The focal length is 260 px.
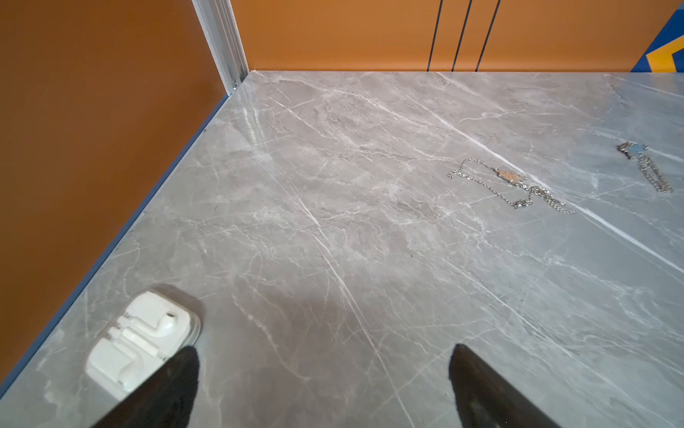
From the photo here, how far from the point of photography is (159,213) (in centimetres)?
25.5

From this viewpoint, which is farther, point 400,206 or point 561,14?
point 561,14

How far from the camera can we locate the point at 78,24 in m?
0.230

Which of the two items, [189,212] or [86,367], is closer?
[86,367]

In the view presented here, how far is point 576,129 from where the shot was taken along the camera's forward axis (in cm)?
30.0

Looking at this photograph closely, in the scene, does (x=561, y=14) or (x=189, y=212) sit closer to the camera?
(x=189, y=212)

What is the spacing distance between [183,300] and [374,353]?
0.498 ft

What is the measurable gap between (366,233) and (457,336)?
0.097 metres

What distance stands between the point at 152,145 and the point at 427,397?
1.264 ft

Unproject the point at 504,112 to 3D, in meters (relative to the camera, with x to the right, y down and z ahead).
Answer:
(0.195, -0.114, 0.326)

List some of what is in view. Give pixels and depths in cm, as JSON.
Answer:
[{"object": "white earphone case", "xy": [139, 342], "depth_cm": 16.8}]

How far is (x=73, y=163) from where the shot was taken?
236 mm

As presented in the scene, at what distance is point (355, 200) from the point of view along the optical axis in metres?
0.254

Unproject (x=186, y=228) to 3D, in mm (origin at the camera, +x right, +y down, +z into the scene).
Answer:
(-152, 13, 243)

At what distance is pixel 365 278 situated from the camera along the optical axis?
0.206 meters

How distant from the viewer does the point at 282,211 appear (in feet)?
0.820

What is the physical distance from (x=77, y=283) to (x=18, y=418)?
116mm

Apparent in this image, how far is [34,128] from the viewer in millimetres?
205
